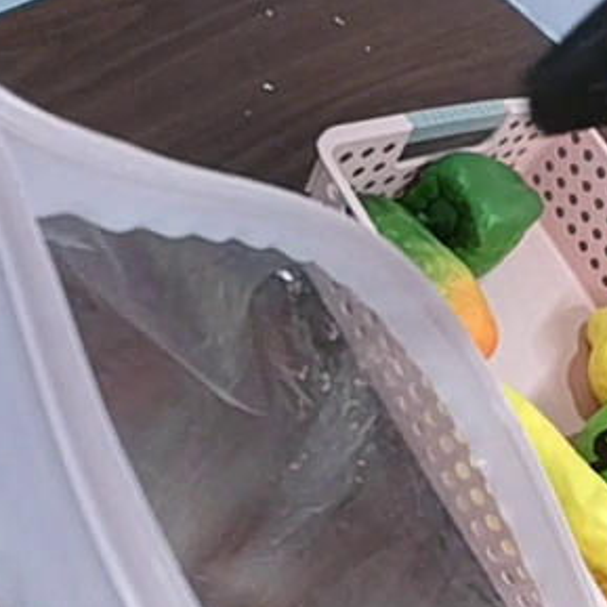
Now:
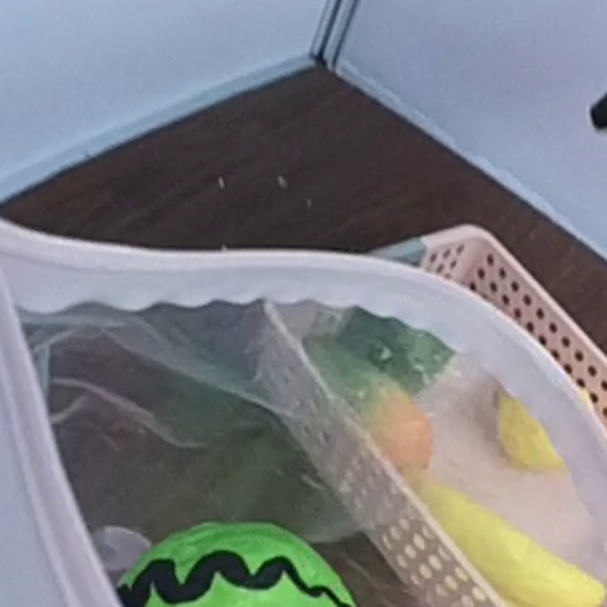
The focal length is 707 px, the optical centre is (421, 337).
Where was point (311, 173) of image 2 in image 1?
[372, 17]
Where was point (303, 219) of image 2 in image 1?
[359, 65]
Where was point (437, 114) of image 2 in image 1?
out of view
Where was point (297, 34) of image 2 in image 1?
out of view
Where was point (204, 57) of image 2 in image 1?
out of view
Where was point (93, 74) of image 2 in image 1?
out of view
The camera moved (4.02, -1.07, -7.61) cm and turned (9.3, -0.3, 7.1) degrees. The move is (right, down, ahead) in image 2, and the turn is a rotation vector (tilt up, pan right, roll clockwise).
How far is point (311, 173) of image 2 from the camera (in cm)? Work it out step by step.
Same point in image 1: (372, 17)
Lens distortion: too large to triangulate
Depth ≈ 66.0 cm
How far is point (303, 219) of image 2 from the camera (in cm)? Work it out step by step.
Same point in image 1: (359, 65)
Lens distortion: too large to triangulate
Depth ≈ 61.4 cm
